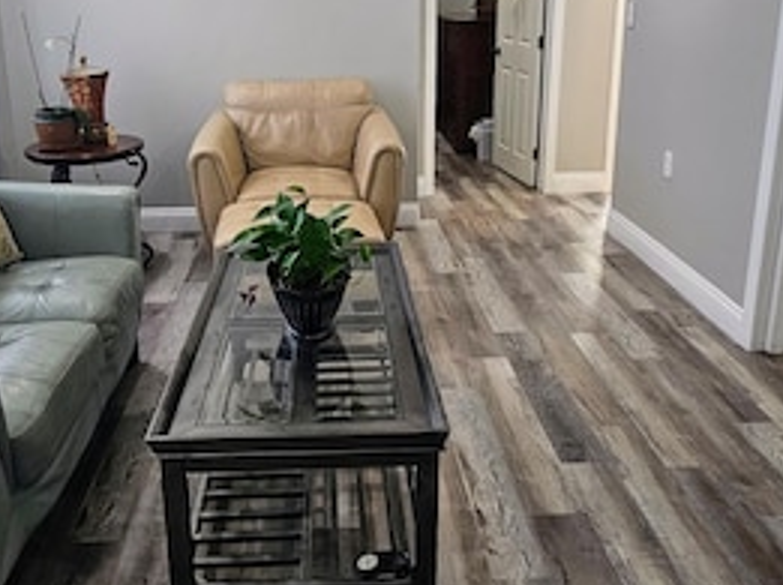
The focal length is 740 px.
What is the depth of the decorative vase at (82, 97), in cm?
355.7
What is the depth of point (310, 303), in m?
1.85
